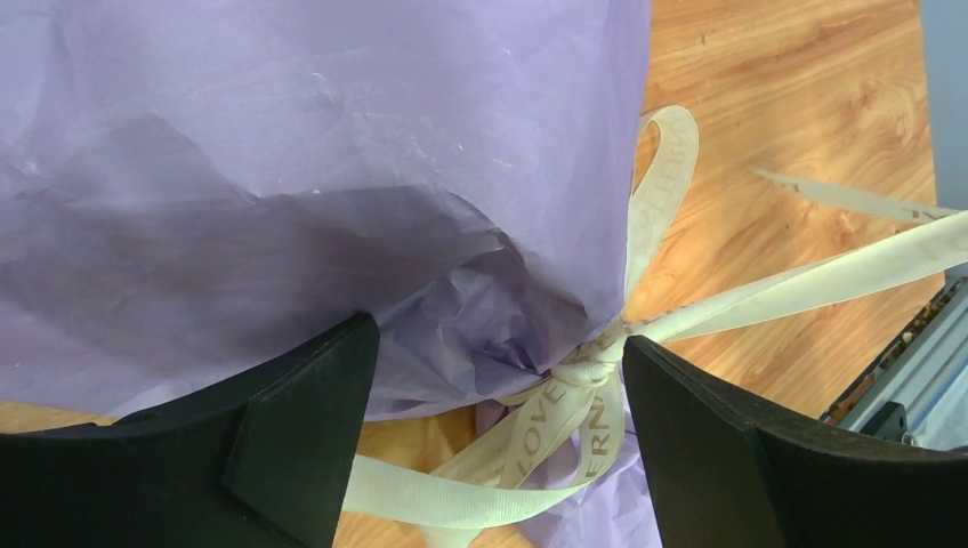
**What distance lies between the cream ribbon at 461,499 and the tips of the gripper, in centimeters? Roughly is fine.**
About 5 cm.

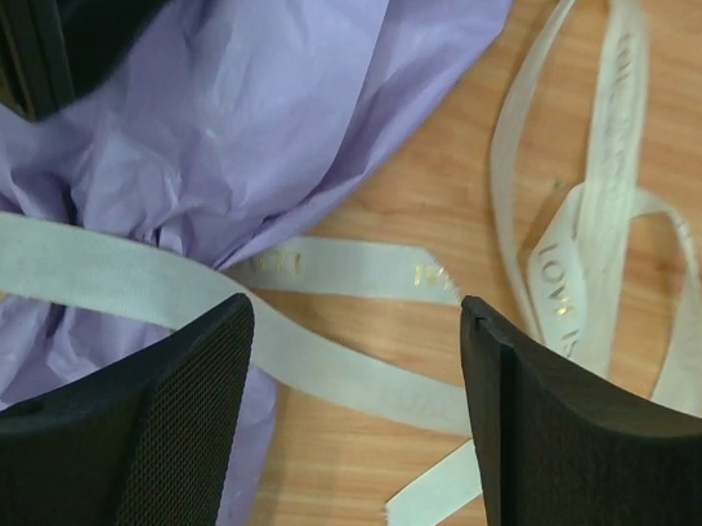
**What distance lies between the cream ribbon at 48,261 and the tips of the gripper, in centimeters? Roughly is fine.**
About 10 cm.

